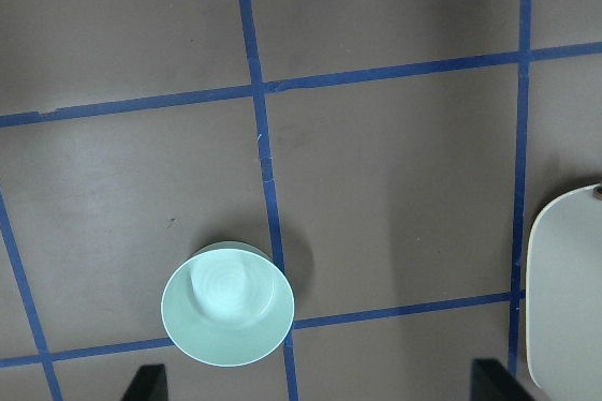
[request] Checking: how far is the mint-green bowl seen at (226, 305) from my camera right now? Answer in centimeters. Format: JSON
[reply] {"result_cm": 48.9}
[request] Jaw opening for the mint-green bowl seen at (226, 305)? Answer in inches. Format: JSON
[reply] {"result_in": 4.7}
